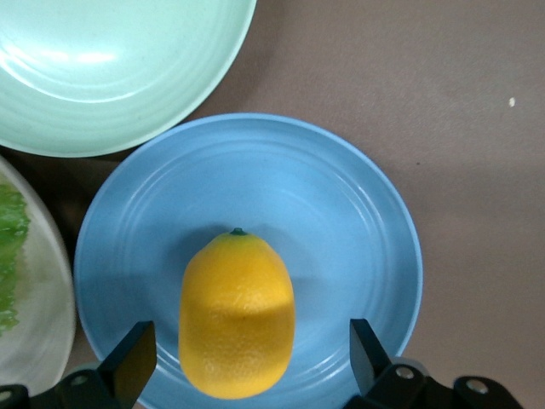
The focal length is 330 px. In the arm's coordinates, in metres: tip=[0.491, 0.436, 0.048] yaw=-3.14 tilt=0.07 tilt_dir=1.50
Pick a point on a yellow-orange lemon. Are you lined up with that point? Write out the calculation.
Yellow-orange lemon: at (239, 316)
Where the gripper would land: (252, 325)
Error right in the picture ≈ -0.005 m
Error up in the picture ≈ 0.012 m
Picture right, in the arm's axes = (cos(yaw), sin(yaw)) = (cos(-3.14), sin(-3.14)) = (-1.000, -0.002)
Picture up, in the arm's axes = (-sin(yaw), cos(yaw)) = (0.002, -1.000)
Move = error right × picture right + error up × picture up = -0.005 × (-1.000, -0.002) + 0.012 × (0.002, -1.000) = (0.005, -0.012) m
Target = tip + move = (0.491, 0.436) + (0.005, -0.012) = (0.496, 0.424) m
Length of the move = √(0.005² + (-0.012)²) = 0.013 m
Lined up (within 0.02 m)? 0.013 < 0.02, so yes
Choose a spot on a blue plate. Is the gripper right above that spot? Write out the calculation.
Blue plate: at (341, 214)
Where the gripper would land: (252, 325)
Error right in the picture ≈ 0.050 m
Error up in the picture ≈ 0.049 m
Picture right, in the arm's axes = (cos(yaw), sin(yaw)) = (cos(-3.14), sin(-3.14)) = (-1.000, -0.002)
Picture up, in the arm's axes = (-sin(yaw), cos(yaw)) = (0.002, -1.000)
Move = error right × picture right + error up × picture up = 0.050 × (-1.000, -0.002) + 0.049 × (0.002, -1.000) = (-0.050, -0.049) m
Target = tip + move = (0.491, 0.436) + (-0.050, -0.049) = (0.441, 0.387) m
Length of the move = √((-0.050)² + (-0.049)²) = 0.070 m
Lined up (within 0.02 m)? 0.070 ≥ 0.02, so no
